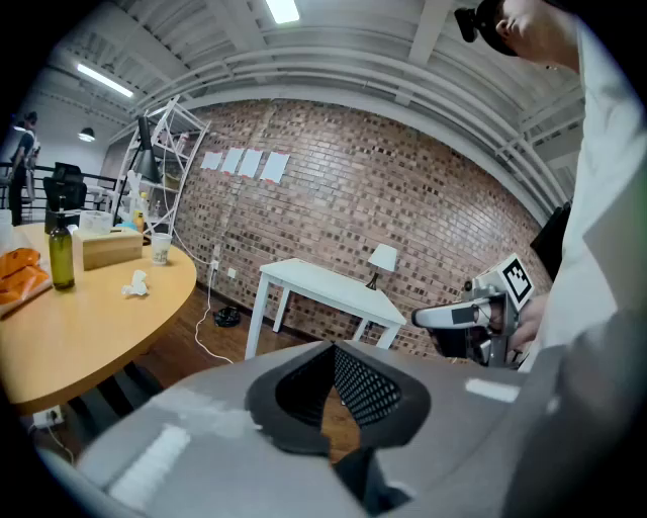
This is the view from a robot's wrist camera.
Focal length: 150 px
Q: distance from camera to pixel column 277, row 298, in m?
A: 1.401 meters
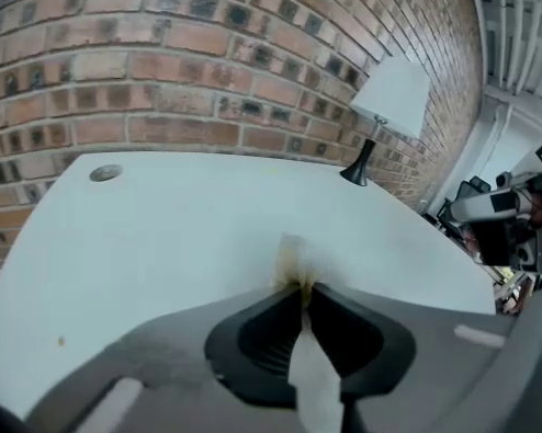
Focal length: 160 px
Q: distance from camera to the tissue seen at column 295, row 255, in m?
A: 0.115 meters
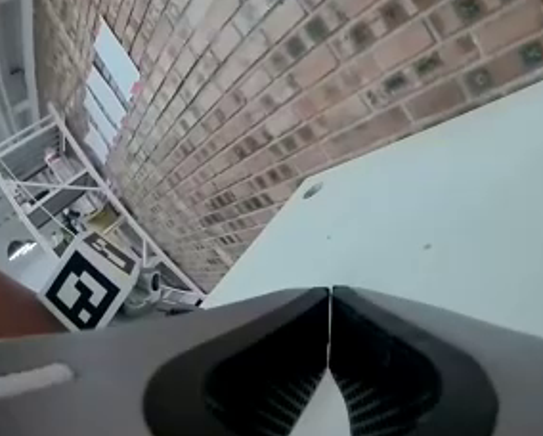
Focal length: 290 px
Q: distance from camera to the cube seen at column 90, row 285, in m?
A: 0.224 meters
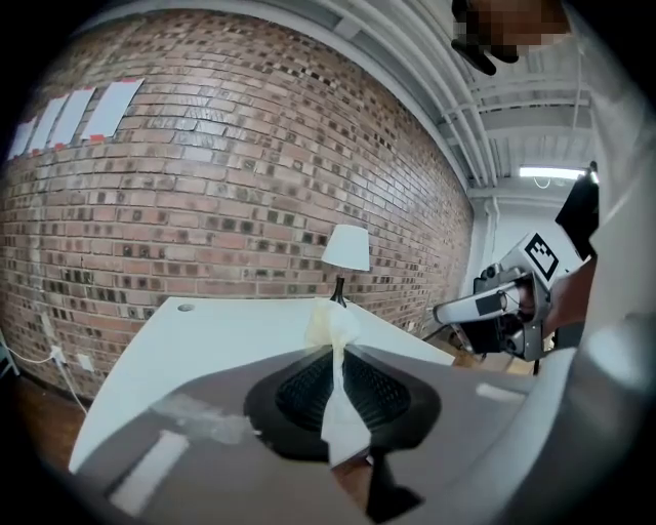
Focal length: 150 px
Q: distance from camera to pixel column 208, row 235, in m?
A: 0.470 meters
